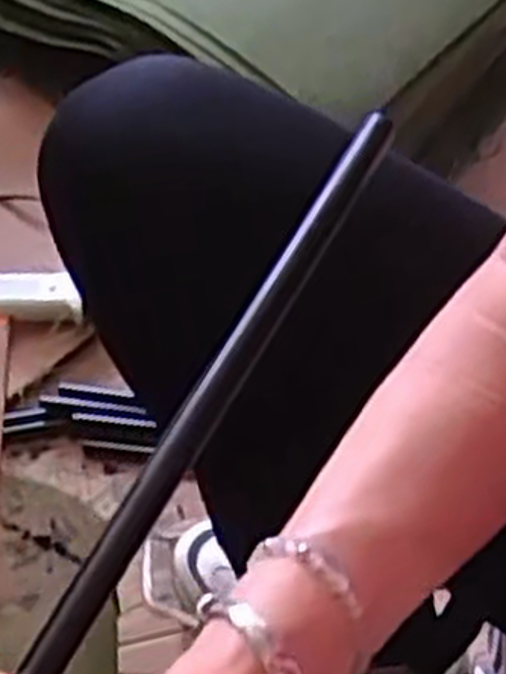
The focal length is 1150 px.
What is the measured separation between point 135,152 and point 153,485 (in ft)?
0.917

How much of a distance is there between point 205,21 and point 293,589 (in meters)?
0.703

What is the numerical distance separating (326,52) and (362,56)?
32mm

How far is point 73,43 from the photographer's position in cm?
102.7

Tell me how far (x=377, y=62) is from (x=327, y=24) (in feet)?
0.175

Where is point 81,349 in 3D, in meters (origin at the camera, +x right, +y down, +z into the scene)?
(-0.139, 0.010, 0.960)

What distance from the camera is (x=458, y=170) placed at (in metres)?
1.074

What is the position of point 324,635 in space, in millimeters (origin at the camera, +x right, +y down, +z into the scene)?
(24, 97, 372)

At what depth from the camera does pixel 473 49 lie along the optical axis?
1.019m

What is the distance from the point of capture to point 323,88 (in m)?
0.936

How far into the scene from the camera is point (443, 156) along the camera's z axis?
41.36 inches

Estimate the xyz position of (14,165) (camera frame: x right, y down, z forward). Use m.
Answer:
(-0.212, -0.154, 1.060)

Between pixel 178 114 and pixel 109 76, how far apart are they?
0.038 m

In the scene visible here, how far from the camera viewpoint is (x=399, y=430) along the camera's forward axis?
0.410 meters

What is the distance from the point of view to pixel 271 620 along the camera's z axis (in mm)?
363

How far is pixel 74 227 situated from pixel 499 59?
2.124 ft

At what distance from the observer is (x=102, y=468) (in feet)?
3.021

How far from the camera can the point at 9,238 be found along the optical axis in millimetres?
1041
